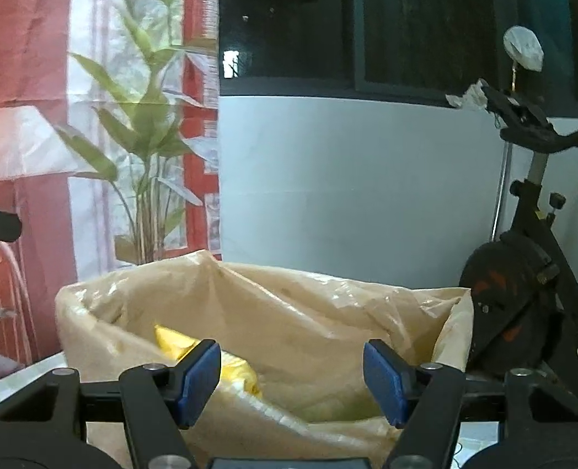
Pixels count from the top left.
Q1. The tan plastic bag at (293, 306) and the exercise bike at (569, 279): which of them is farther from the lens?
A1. the exercise bike

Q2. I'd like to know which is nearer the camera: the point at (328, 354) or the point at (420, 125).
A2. the point at (328, 354)

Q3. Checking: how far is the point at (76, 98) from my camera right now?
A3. 24.9 inches

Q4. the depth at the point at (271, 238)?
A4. 51.3 inches

